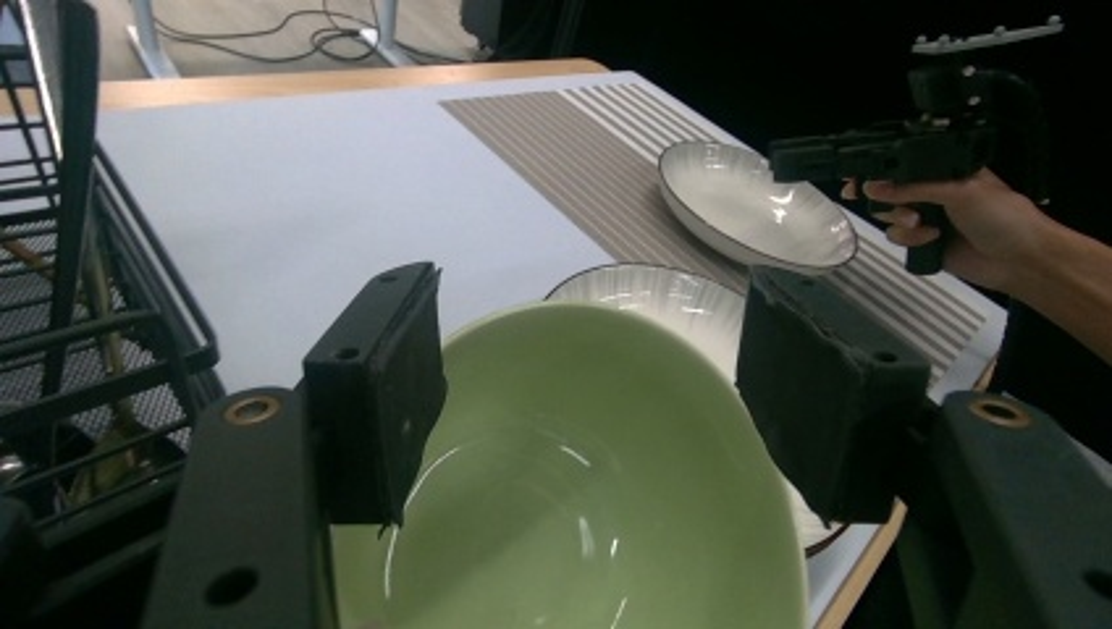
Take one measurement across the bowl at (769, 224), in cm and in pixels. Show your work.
Actual size ≈ 17.5 cm
Edges: (659, 157), (846, 264)
Size in the image = sqrt((846 - 659)^2 + (264 - 157)^2) = 215 px
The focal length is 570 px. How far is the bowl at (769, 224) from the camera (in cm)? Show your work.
Distance from the camera = focal length * actual size / size in the image = 570 * 17.5 / 215 = 46.4 cm
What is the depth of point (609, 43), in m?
1.735
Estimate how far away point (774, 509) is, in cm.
15.2
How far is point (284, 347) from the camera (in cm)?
28.6
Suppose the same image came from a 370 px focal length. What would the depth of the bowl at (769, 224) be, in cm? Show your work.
Distance from the camera = focal length * actual size / size in the image = 370 * 17.5 / 215 = 30.1 cm
